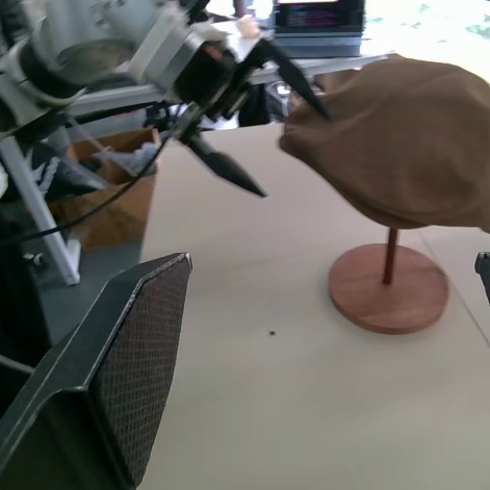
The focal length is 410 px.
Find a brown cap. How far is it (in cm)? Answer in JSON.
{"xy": [420, 147], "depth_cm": 32.9}
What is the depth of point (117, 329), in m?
0.064
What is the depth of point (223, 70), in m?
0.315
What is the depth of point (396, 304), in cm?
45.8
